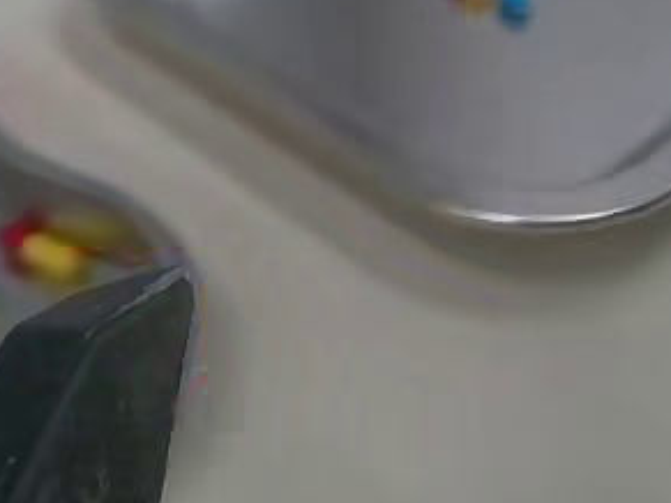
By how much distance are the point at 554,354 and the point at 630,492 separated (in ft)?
0.108

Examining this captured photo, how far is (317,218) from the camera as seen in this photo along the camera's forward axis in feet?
0.709

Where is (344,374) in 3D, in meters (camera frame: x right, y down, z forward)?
(0.002, 0.024, 0.184)

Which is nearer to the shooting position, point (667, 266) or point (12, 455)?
point (12, 455)

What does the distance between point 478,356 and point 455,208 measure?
3.0 cm

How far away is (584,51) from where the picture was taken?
0.265 metres

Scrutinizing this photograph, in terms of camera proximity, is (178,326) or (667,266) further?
(667,266)

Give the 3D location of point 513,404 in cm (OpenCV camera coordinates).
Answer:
(3.5, 3.0, 17.6)

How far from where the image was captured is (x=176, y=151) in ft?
0.782

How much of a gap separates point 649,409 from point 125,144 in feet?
0.480

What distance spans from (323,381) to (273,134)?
78 millimetres

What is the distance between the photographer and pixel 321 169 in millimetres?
225

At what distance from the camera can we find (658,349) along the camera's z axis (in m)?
0.182

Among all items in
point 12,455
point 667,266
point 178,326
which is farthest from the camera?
point 667,266

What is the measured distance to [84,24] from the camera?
11.13 inches

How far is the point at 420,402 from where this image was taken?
7.01 inches

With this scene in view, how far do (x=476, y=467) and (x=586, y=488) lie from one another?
20 mm

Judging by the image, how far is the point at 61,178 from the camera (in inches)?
7.66

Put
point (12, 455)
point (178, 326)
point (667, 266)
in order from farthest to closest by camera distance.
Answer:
1. point (667, 266)
2. point (178, 326)
3. point (12, 455)

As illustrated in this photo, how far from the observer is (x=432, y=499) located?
16.4cm

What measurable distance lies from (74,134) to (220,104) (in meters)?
0.038

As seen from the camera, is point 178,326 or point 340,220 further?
point 340,220

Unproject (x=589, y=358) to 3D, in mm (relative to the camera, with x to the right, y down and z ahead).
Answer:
(52, 22, 182)
